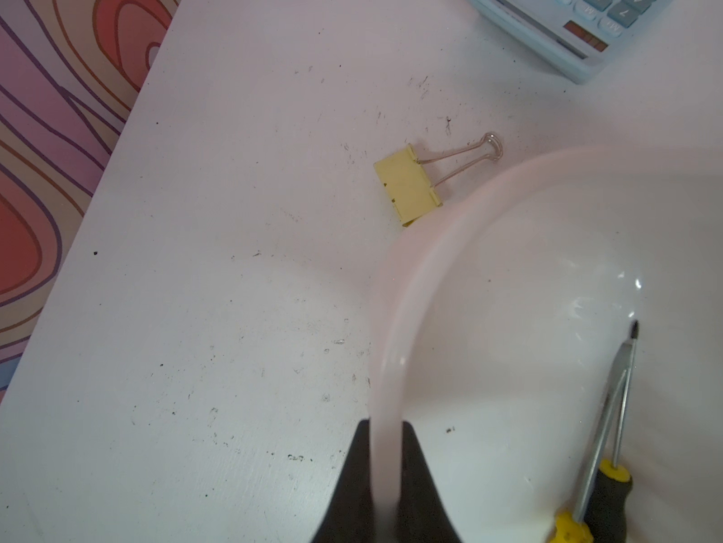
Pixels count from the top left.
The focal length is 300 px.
[INFO] the yellow binder clip at (409, 185) camera range: 217 mm.
[INFO] pixel (544, 30) camera range: 209 mm.
[INFO] the black-and-yellow-handled screwdriver at (607, 498) camera range: 160 mm.
[INFO] pixel (170, 201) camera range: 287 mm.
[INFO] pixel (307, 235) camera range: 252 mm.
[INFO] pixel (353, 117) camera range: 263 mm.
